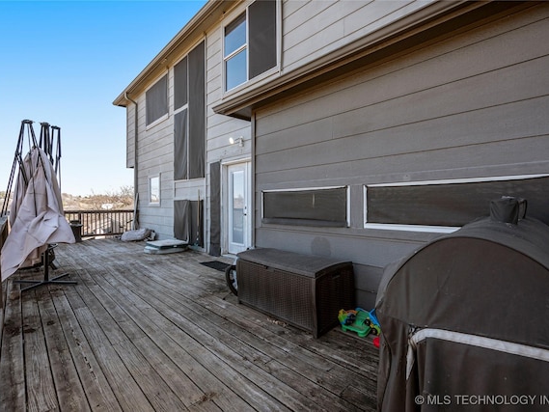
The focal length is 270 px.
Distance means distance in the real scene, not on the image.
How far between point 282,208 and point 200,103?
3818 mm

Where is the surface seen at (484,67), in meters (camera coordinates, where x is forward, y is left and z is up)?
(1.92, -1.54, 1.02)

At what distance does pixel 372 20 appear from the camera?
2.84 meters

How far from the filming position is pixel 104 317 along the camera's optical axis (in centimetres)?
271

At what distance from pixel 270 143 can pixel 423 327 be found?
2.95m

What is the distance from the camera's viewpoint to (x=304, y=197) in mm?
3174

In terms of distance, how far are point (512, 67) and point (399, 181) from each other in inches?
41.8

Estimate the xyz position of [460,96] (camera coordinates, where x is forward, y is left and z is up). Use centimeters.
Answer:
(202, -143, 85)

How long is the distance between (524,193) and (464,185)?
345 millimetres

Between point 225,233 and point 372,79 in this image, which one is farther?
point 225,233

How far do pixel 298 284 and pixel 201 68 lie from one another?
549 cm

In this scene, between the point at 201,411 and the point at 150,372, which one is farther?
the point at 150,372

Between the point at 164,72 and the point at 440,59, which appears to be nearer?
the point at 440,59

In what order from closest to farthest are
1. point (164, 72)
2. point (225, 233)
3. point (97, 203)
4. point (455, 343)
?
1. point (455, 343)
2. point (225, 233)
3. point (164, 72)
4. point (97, 203)

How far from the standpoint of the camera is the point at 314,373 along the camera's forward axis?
1.77 m

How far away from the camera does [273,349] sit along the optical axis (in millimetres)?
2077

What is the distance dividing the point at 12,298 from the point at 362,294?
160 inches

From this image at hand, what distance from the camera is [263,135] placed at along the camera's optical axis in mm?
3666

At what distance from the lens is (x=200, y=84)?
19.5 feet

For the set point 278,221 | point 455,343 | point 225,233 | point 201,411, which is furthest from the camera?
point 225,233

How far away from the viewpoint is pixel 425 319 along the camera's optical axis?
99 cm

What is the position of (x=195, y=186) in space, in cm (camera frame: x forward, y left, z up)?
(624, 181, 44)

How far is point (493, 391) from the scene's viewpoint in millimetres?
846
